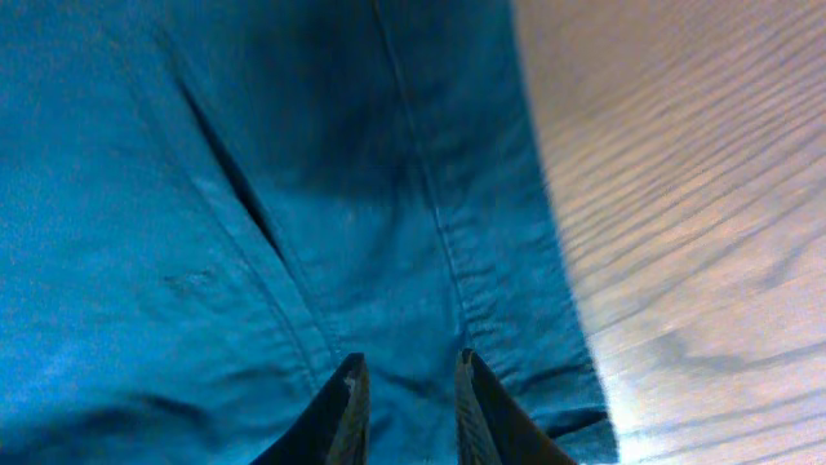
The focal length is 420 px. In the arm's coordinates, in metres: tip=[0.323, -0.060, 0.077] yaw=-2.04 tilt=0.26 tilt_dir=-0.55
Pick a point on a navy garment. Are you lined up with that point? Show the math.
Navy garment: pixel (274, 204)
Where the gripper would land: (405, 278)
Offset right in the picture ≈ -0.054 m
Offset up in the picture ≈ 0.032 m
Picture right, in the arm's axes = (cos(yaw), sin(yaw)) = (cos(-2.04), sin(-2.04)) = (-0.452, -0.892)
Picture up, in the arm's axes = (-sin(yaw), cos(yaw)) = (0.892, -0.452)
Move = offset right * picture right + offset up * picture up = -0.054 * (-0.452, -0.892) + 0.032 * (0.892, -0.452) = (0.053, 0.034) m
New position = tip + move = (0.323, -0.060) + (0.053, 0.034) = (0.376, -0.026) m
Distance to move = sqrt(0.053^2 + 0.034^2) = 0.063 m
Lined up (within 0.02 m)? 0.063 >= 0.02, so no
